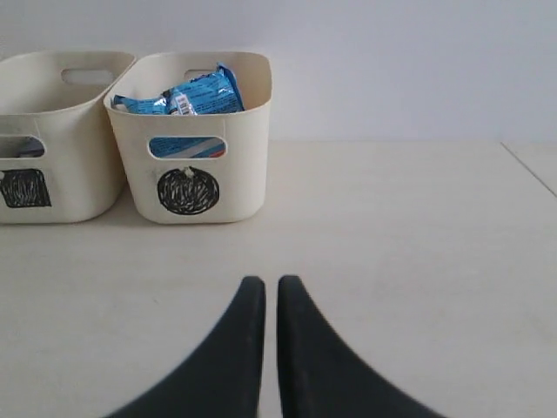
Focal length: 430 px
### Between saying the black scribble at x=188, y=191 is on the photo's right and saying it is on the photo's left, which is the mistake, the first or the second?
The first

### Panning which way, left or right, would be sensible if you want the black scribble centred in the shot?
Left

